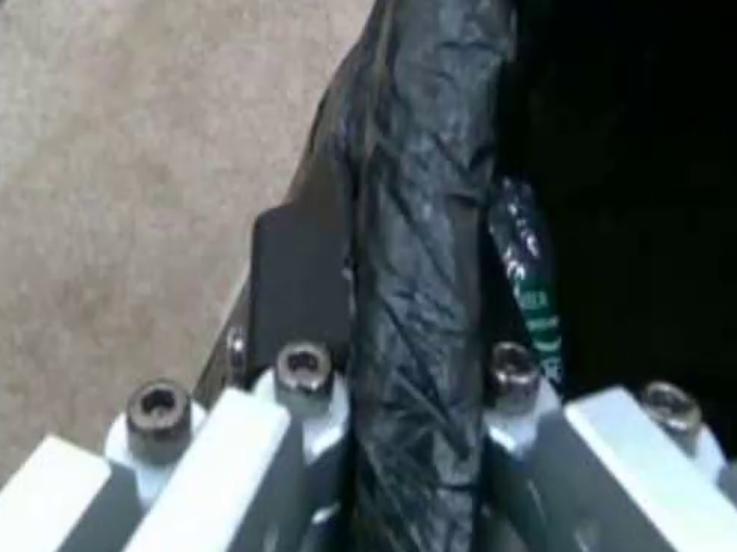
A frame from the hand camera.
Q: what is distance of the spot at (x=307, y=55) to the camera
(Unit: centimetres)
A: 62.1 centimetres
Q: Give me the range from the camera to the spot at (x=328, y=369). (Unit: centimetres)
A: 9.5 centimetres
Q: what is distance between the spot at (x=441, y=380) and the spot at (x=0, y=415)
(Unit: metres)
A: 0.412 metres
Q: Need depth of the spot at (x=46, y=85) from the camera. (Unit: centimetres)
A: 54.0 centimetres
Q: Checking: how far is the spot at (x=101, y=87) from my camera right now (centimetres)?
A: 55.2 centimetres
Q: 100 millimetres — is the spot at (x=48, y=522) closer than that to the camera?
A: yes
